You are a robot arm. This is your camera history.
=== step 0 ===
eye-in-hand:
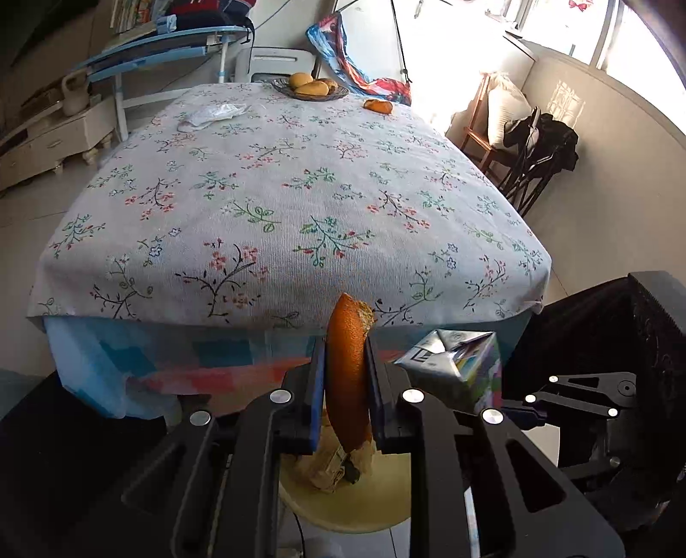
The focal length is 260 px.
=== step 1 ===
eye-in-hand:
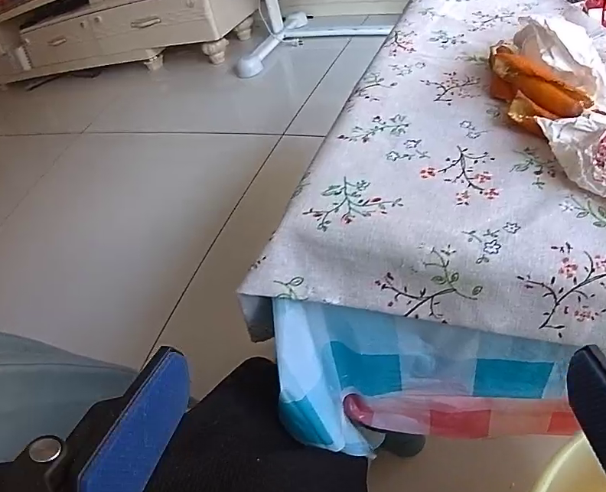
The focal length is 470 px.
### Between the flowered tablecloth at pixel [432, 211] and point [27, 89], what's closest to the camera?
the flowered tablecloth at pixel [432, 211]

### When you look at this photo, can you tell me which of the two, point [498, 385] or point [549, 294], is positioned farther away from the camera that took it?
point [498, 385]

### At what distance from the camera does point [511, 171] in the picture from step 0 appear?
42.8 inches

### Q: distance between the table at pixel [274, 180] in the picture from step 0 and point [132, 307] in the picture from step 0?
5.8 inches

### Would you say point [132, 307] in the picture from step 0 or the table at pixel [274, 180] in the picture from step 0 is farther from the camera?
the table at pixel [274, 180] in the picture from step 0

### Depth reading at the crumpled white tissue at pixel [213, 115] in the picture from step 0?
9.7 inches

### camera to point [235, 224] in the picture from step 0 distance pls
6.3 inches

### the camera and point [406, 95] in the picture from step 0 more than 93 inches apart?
no

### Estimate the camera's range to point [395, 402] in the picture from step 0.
3.0 inches

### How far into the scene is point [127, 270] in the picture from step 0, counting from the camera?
4.9 inches

